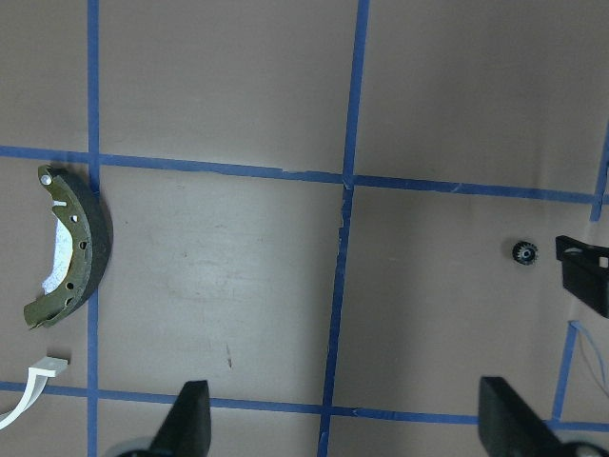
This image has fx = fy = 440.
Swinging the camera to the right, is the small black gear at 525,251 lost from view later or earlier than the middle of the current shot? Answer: Later
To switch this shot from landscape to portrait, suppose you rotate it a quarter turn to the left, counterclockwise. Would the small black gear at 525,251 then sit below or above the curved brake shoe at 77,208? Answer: Above
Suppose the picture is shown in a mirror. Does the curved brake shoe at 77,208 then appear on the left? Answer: No
